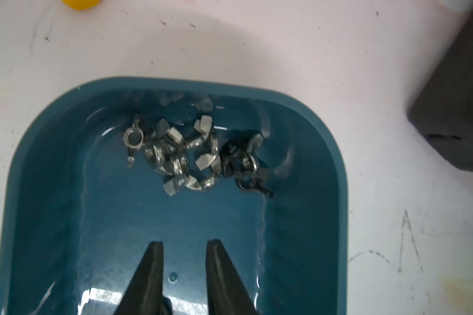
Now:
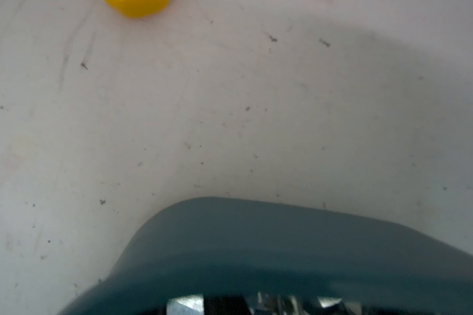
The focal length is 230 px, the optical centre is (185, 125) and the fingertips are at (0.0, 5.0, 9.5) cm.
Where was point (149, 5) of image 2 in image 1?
[87, 1]
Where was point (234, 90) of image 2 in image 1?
[143, 52]
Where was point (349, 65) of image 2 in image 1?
[206, 37]
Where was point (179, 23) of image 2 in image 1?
[107, 14]
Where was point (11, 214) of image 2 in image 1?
out of view
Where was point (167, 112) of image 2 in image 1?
[102, 66]
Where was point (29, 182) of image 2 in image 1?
[8, 115]
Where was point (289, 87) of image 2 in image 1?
[175, 50]
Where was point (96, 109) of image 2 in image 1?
[55, 65]
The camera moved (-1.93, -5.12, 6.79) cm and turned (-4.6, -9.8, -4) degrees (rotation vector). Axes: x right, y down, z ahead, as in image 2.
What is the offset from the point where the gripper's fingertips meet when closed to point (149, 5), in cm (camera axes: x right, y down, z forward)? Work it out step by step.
In image 1: (87, 1)
Lens distortion: small, but non-square pixels can throw off triangulation
Depth by eye ≈ 9.2 cm
Right of the camera ≈ -1.5 cm
Down from the camera ≈ -4.5 cm
Offset = (right, down, depth) − fingertips = (-1.5, -4.5, 9.2) − (0.0, 5.0, 9.5) = (-1.5, -9.5, -0.3) cm
Between the fingers? no
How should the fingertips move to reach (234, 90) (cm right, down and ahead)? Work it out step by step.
In image 1: (143, 52)
Lens distortion: small, but non-square pixels can throw off triangulation
Depth by eye ≈ 10.0 cm
Right of the camera = (x − centre x) × depth / focal length = (234 − 185) × 10.0 / 230 = 2.1 cm
Down from the camera = (y − centre y) × depth / focal length = (90 − 125) × 10.0 / 230 = -1.5 cm
Offset = (right, down, depth) − fingertips = (2.1, -1.5, 10.0) − (0.0, 5.0, 9.5) = (2.1, -6.5, 0.5) cm
Between the fingers? no
